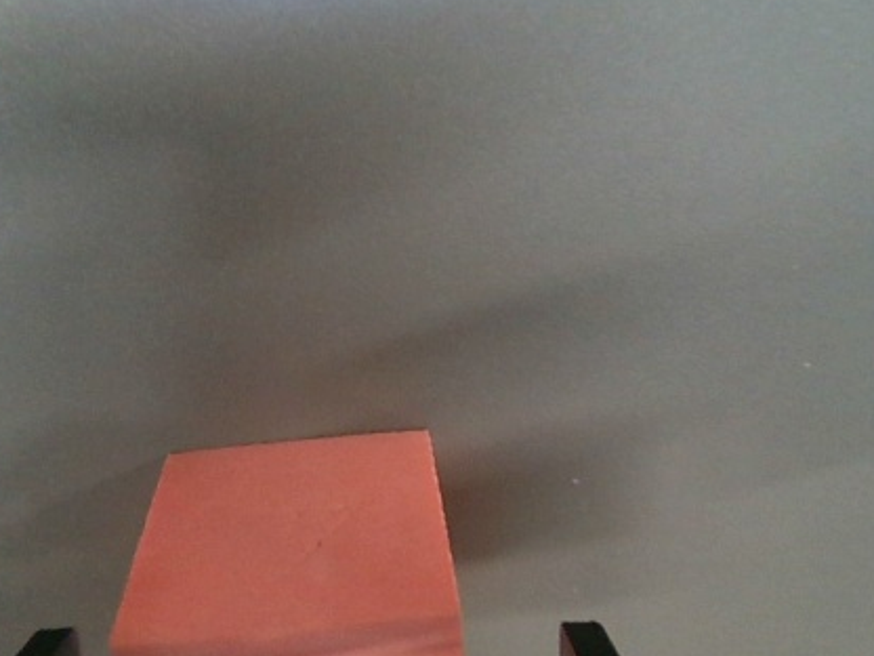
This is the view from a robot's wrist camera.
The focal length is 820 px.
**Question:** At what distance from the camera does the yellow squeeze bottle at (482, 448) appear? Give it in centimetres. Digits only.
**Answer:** Yellow squeeze bottle not found.

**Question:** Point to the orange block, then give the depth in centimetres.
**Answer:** (299, 644), 14 centimetres

